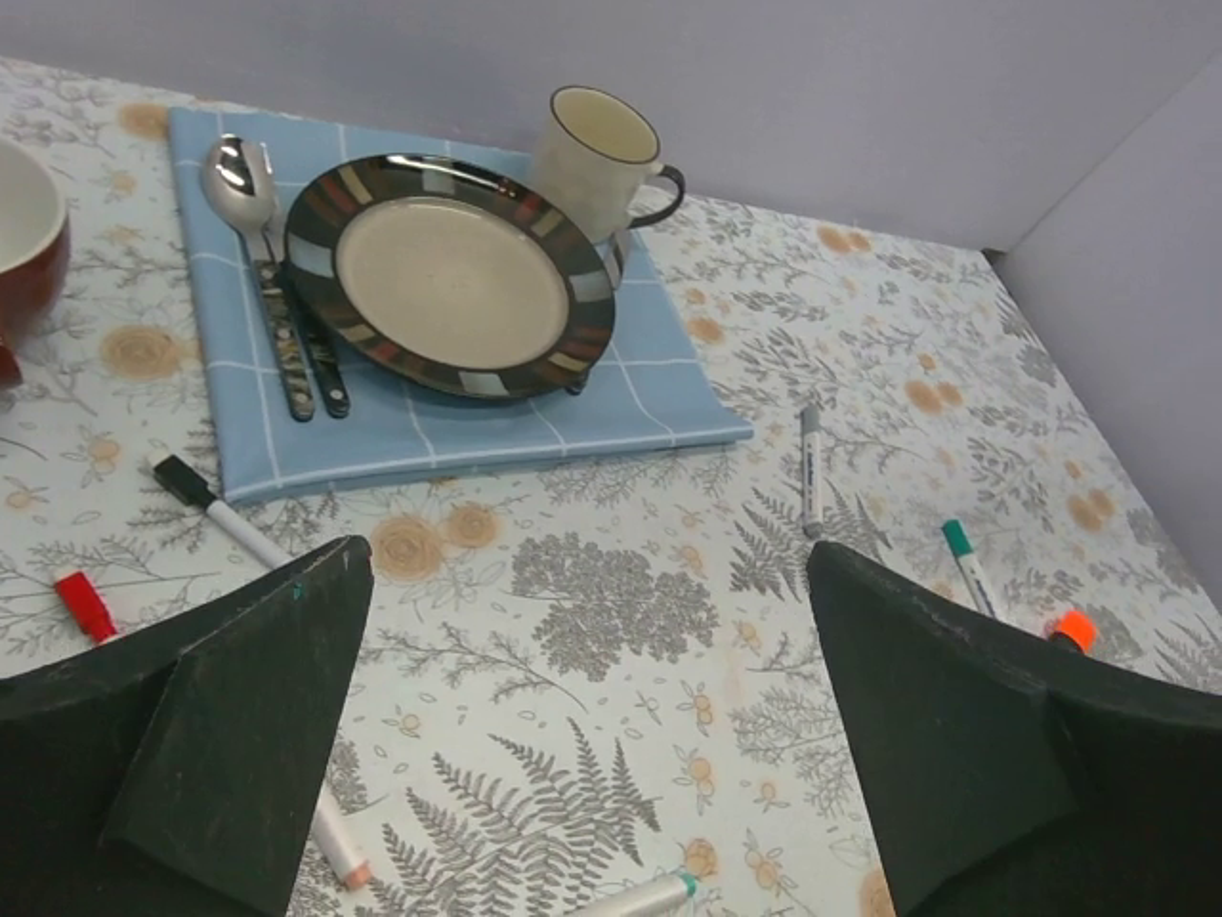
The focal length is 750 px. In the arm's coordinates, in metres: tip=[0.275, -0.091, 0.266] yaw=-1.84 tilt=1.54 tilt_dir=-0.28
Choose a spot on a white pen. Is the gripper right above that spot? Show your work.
White pen: at (176, 476)
Going straight down, the gripper lands at: (376, 818)
Error right in the image: about -0.128 m
Error up in the image: about 0.143 m
Image right, in the arm's axes = (cos(yaw), sin(yaw)) = (cos(-1.84), sin(-1.84)) = (-0.266, -0.964)
Image up, in the arm's axes = (-sin(yaw), cos(yaw)) = (0.964, -0.266)
Move = error right * image right + error up * image up = -0.128 * (-0.266, -0.964) + 0.143 * (0.964, -0.266) = (0.172, 0.085) m
Target = tip + move = (0.275, -0.091) + (0.172, 0.085) = (0.447, -0.006) m
Distance to move = sqrt(0.172^2 + 0.085^2) = 0.192 m
Lined up (within 0.02 m)? 0.192 >= 0.02, so no
